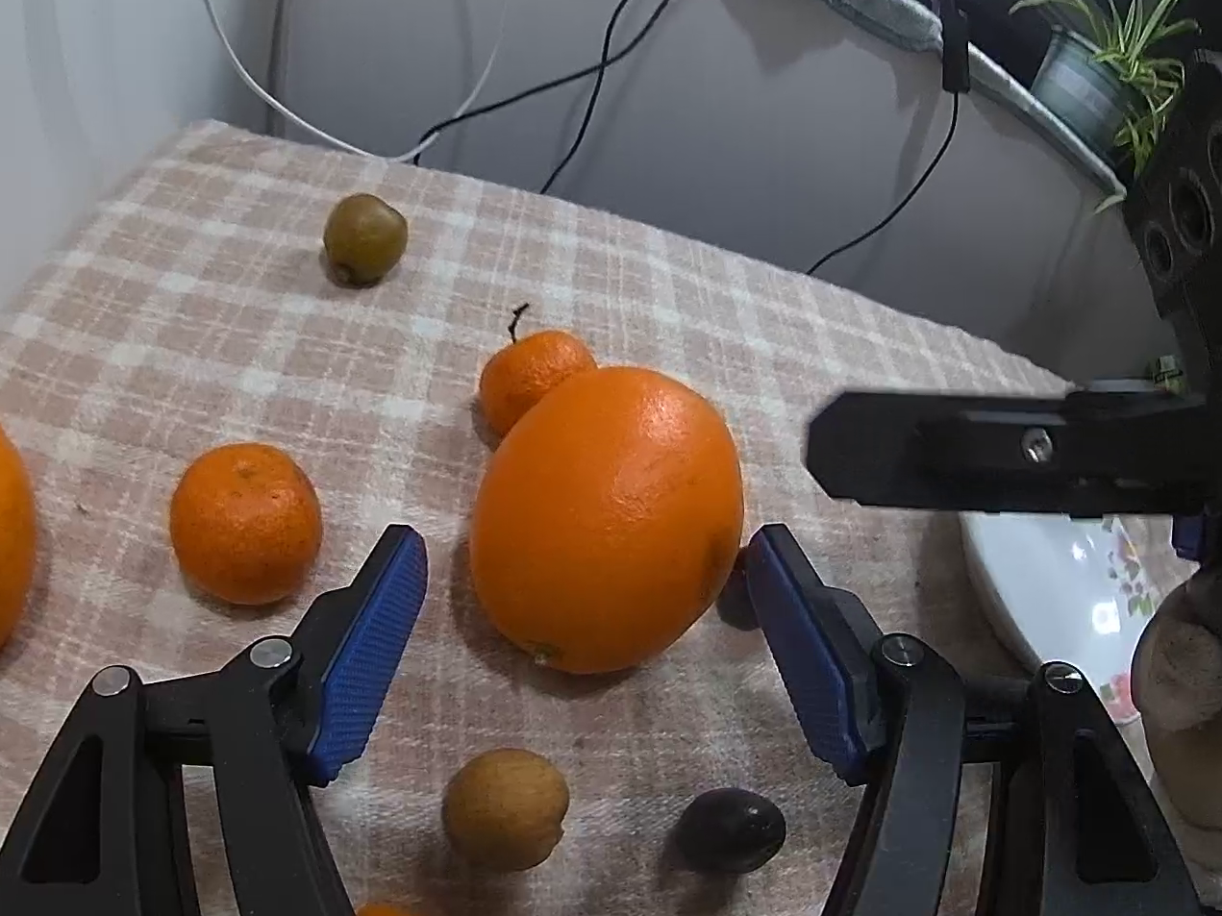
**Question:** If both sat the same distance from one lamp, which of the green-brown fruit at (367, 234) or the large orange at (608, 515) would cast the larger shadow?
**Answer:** the large orange

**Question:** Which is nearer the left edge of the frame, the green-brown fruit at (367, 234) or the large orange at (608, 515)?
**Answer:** the green-brown fruit

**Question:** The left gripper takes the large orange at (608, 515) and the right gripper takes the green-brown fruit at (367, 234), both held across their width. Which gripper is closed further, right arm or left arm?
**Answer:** right arm

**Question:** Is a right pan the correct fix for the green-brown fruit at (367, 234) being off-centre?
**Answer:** no

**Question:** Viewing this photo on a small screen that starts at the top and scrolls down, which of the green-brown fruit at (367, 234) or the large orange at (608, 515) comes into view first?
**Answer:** the green-brown fruit

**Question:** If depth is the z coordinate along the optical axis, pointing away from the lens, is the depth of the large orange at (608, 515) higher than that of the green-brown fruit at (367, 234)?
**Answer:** no

